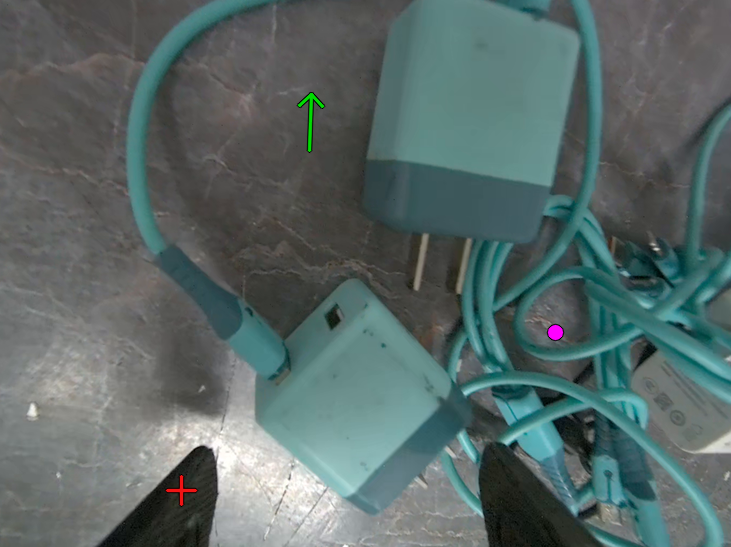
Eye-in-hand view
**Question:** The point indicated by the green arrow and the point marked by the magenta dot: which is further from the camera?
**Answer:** The point marked by the magenta dot.

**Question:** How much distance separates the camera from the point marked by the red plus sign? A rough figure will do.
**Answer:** About 8 centimetres.

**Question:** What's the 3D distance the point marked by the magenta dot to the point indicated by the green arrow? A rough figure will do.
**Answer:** About 12 centimetres.

